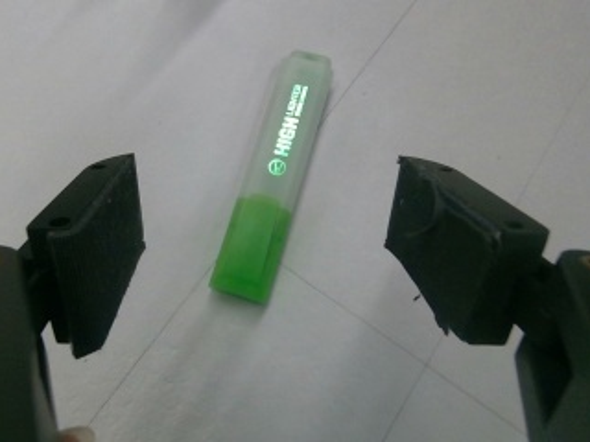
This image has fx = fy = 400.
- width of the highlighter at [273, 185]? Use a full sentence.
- A gripper closing on the highlighter at [273, 185] needs an opening of about 2.5 centimeters.
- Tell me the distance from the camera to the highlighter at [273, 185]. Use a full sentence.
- Relative to the camera, the highlighter at [273, 185] sits at a depth of 16.9 centimeters.
